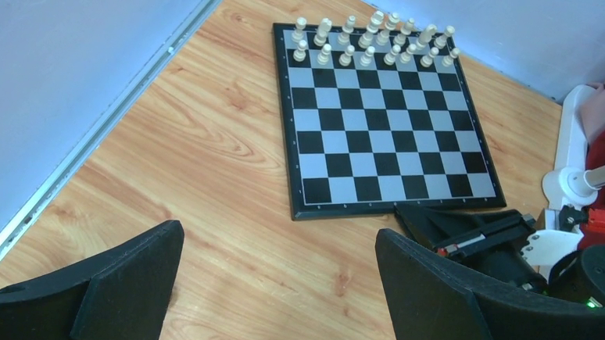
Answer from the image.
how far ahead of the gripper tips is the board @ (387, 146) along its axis 24.1 cm
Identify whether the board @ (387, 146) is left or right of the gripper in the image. Right
